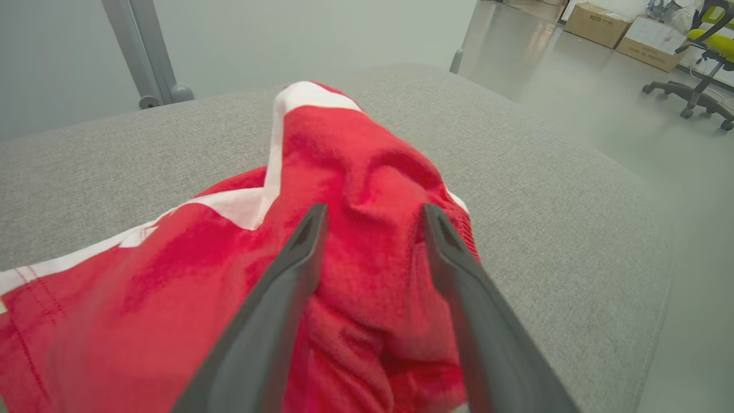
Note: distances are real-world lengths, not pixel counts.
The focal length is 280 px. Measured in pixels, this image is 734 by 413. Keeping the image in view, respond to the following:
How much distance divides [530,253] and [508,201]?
0.056 meters

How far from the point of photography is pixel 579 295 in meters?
0.209

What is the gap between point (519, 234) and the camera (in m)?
0.235

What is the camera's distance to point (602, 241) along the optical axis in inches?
9.94

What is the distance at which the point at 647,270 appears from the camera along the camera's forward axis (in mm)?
240

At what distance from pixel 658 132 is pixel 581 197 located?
218.2 cm

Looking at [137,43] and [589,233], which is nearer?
[589,233]

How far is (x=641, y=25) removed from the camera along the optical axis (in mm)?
2656

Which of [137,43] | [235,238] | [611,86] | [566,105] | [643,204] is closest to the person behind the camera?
[235,238]

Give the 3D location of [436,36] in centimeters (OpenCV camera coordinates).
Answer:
(24.0, -55.5, 96.0)

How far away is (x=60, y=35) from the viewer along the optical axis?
1.323ft

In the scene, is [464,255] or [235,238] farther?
[235,238]

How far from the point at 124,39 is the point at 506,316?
2.207 ft

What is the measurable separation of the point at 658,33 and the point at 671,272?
3.875m

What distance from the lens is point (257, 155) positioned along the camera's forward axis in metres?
0.246

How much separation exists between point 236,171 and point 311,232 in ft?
0.549

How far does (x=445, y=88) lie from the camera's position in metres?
0.441

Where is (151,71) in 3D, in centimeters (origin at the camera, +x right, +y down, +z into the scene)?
(-41.0, -24.0, 51.6)

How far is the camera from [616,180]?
1.083 ft

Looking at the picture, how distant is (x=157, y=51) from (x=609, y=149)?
74.52 inches

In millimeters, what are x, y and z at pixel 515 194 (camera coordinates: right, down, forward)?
(145, -3, 271)

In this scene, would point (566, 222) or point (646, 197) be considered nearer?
point (566, 222)

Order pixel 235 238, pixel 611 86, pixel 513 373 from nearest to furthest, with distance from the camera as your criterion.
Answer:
pixel 513 373 → pixel 235 238 → pixel 611 86
